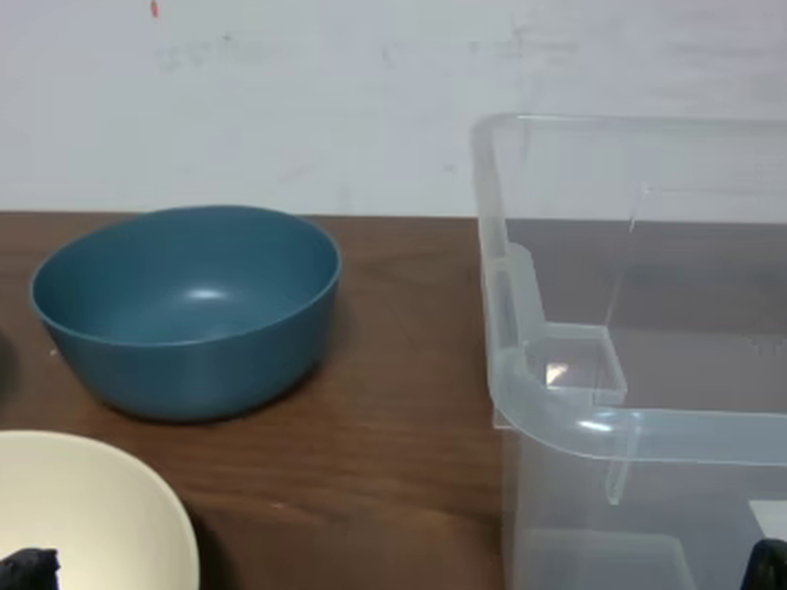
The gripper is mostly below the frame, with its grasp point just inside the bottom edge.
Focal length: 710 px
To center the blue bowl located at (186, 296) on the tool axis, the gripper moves 133 mm to the left and 115 mm down.
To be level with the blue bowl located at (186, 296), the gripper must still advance 364 mm.
